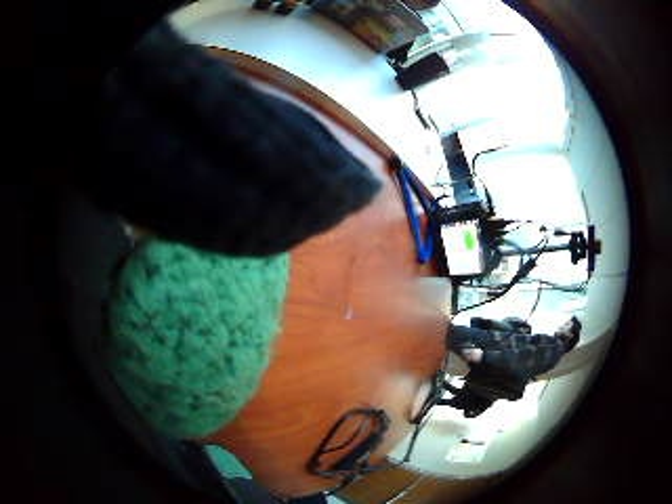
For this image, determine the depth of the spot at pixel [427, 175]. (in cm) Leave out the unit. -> 26.8
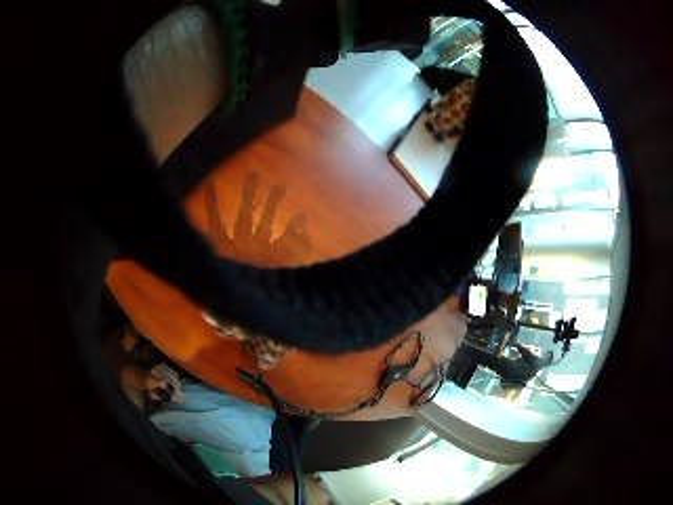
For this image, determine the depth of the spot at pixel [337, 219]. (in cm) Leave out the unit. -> 27.0
